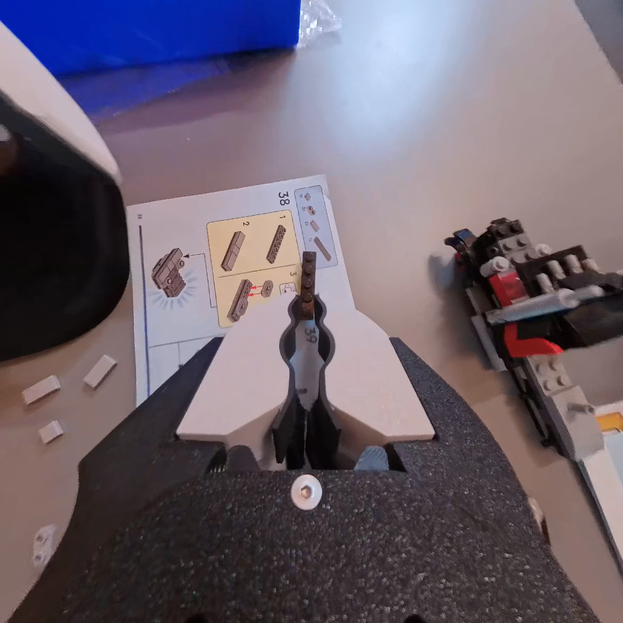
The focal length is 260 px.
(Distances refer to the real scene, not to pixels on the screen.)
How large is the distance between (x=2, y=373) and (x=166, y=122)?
180 millimetres

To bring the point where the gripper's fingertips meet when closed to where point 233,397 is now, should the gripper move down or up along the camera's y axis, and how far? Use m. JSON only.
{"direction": "down", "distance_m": 0.032}

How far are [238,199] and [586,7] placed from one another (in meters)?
0.328

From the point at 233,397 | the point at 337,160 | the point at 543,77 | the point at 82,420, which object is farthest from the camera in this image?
the point at 543,77

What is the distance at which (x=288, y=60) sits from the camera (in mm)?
193

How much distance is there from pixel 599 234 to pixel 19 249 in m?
0.342

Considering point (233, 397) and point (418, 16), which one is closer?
point (233, 397)

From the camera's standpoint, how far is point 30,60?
82mm

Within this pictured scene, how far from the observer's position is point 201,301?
153mm

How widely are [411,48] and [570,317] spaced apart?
0.743 feet

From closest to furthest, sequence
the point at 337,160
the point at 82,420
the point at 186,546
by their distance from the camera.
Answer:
the point at 186,546
the point at 82,420
the point at 337,160

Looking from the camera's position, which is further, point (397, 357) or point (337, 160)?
point (337, 160)

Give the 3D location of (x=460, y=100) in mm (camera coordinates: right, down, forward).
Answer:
(109, -154, 190)

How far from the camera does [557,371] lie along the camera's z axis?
0.134m

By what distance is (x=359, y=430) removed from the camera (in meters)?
0.066

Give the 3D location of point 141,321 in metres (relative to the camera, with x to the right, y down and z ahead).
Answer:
(-0.097, 0.006, 0.149)

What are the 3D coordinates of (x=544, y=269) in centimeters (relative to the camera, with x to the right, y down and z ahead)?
(10.3, -1.9, 11.6)

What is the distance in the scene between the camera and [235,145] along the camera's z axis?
0.579ft

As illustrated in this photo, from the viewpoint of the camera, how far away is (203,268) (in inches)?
6.19

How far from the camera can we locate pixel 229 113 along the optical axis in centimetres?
18.2

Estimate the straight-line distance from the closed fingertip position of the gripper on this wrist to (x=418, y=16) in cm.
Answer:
24.9

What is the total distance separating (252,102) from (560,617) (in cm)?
25.4

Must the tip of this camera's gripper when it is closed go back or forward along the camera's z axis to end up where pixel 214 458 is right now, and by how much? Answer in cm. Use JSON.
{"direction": "back", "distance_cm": 8.5}

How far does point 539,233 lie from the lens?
0.554 feet

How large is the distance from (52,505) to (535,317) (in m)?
0.243

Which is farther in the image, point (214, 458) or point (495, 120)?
point (495, 120)

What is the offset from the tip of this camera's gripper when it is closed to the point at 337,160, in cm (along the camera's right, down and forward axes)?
(2.0, -9.4, 3.2)
